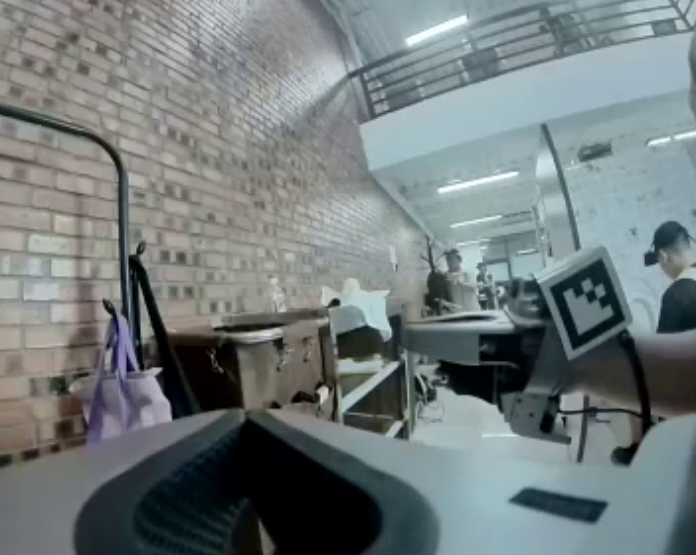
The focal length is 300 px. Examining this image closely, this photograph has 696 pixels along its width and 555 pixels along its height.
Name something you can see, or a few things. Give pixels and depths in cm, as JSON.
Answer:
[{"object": "bag", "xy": [127, 397], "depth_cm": 45.4}, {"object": "pole", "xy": [123, 234], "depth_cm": 51.9}]

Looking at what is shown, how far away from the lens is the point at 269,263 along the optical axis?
4.705ft

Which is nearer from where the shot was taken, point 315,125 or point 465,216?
point 315,125

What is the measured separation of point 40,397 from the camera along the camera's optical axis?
1.441 ft

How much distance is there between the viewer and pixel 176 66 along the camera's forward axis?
0.954m

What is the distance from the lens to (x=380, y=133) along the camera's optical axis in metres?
3.767

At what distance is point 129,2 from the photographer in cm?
71.3

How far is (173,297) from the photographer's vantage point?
86.7 centimetres

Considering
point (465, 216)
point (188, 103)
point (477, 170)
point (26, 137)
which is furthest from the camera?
point (465, 216)

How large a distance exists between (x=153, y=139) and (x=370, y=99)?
371.5 centimetres

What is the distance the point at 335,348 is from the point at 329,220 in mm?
1497

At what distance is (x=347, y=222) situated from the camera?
2.599 meters

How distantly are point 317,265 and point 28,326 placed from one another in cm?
161.2

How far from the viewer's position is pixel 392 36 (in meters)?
4.140

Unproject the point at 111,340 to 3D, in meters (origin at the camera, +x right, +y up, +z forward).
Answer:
(-0.477, -0.143, 0.483)

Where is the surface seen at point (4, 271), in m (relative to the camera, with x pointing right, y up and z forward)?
(-0.761, 0.001, 0.387)

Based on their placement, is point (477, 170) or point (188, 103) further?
point (477, 170)

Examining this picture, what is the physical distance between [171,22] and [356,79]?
3481mm
